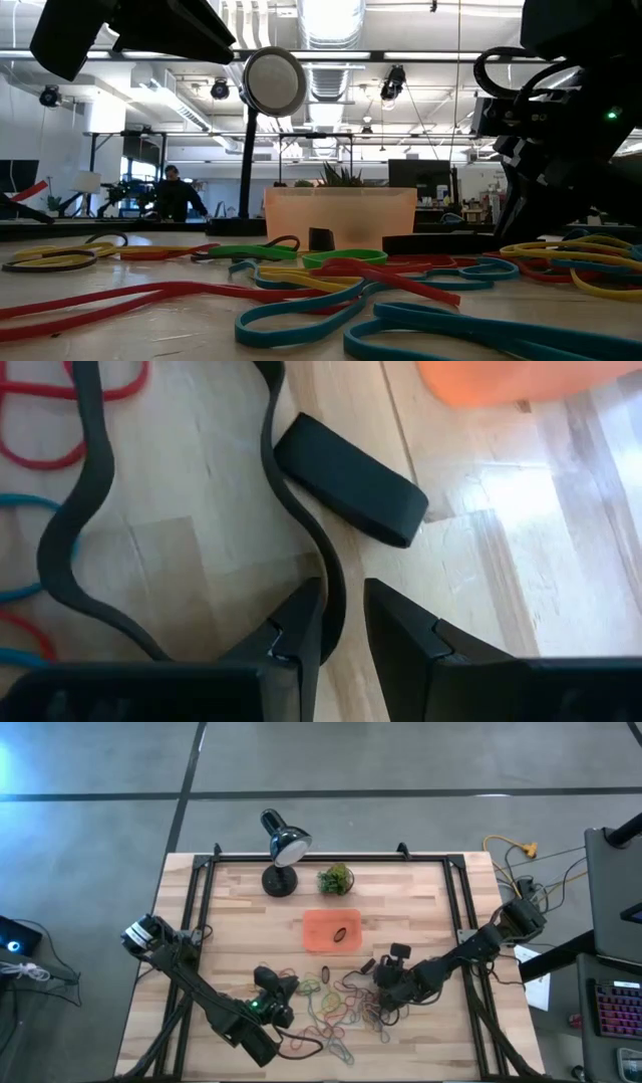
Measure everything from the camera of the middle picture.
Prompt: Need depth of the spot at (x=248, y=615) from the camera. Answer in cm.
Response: Its depth is about 10.5 centimeters.

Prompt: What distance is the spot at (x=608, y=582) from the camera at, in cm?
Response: About 17.0 centimeters from the camera.

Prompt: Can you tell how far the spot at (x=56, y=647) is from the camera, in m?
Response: Looks like 0.086 meters.

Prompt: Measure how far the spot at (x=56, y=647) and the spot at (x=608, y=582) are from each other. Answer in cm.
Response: 23.8 centimeters or so.

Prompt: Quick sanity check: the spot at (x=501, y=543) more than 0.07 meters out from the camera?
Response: Yep

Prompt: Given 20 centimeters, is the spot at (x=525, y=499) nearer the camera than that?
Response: Yep

